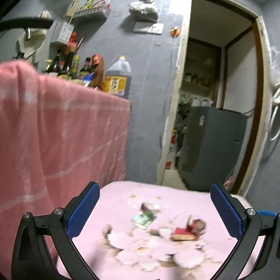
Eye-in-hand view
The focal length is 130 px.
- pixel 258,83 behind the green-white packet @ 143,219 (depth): 421 mm
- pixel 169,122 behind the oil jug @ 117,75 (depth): 117 mm
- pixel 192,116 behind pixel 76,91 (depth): 1166 mm
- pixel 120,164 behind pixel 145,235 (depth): 402 mm
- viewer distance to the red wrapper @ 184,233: 182 mm
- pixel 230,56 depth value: 1303 mm
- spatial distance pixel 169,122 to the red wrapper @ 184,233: 598 mm
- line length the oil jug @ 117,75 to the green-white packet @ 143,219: 609 mm
